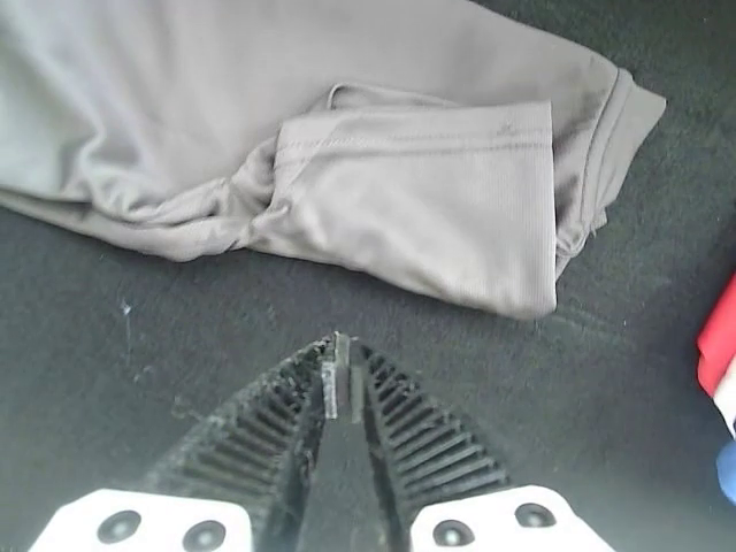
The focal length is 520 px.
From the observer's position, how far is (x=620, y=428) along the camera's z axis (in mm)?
287

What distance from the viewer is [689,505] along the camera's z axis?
0.984 ft

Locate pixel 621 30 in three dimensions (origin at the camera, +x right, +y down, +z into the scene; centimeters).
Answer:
(12.0, -11.0, 24.2)

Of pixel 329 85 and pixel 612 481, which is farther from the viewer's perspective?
pixel 612 481

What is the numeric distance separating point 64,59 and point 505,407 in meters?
0.267

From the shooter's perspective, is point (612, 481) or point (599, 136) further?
point (612, 481)

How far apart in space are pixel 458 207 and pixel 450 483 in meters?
0.158

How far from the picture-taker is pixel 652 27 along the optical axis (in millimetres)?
243

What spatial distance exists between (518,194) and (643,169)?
3.13 inches

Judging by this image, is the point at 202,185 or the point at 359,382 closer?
the point at 359,382

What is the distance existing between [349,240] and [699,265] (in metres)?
0.183

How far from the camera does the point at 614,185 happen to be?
0.247 m

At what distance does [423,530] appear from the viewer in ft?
0.243

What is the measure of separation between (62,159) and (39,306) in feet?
0.259

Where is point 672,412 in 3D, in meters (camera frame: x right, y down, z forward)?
(0.170, 0.079, 0.287)

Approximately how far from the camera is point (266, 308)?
10.31 inches

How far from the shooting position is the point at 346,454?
0.281 m

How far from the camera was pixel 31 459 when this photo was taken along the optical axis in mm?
273

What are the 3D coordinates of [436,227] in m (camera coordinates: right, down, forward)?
(0.032, -0.018, 0.228)

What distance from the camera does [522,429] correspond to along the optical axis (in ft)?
0.930

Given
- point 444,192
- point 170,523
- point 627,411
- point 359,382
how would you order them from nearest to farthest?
point 170,523 < point 359,382 < point 444,192 < point 627,411

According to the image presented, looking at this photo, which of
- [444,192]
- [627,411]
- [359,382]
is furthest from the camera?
[627,411]

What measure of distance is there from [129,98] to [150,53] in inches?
0.85
